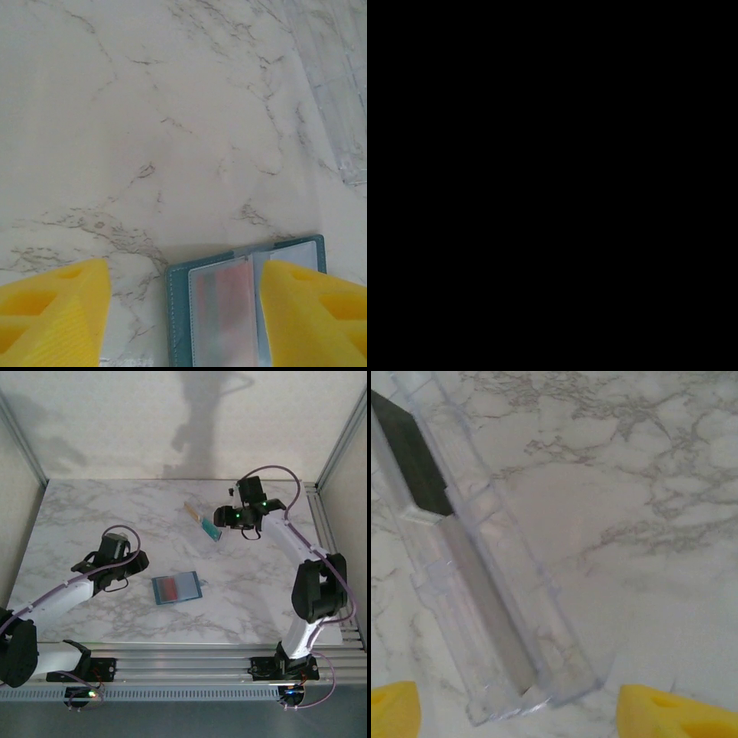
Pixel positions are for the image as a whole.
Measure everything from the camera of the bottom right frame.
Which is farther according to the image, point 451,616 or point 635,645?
point 451,616

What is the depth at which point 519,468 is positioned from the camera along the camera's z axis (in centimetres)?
26.5

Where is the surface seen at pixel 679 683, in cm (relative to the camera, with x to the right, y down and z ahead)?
(7.6, 7.9, 22.1)

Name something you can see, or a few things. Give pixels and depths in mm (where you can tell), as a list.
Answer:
- grey-looking card [484,612]
- dark card [409,455]: 185 mm
- card holder [491,589]: 161 mm

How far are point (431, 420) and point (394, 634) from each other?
180 millimetres

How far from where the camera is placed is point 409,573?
0.273 metres

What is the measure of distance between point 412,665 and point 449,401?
217mm

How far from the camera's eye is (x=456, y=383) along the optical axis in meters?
0.288

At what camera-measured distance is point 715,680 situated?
218 millimetres

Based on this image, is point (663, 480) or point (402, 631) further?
point (402, 631)

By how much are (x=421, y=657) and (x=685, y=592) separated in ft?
0.639

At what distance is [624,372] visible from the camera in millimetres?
258

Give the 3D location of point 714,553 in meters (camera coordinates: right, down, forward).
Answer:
(0.098, 0.000, 0.228)

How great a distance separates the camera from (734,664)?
8.54 inches

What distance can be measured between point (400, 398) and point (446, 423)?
0.056 m

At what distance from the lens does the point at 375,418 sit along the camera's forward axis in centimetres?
17.8

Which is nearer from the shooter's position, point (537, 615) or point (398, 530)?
point (537, 615)

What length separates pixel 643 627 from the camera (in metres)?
0.230
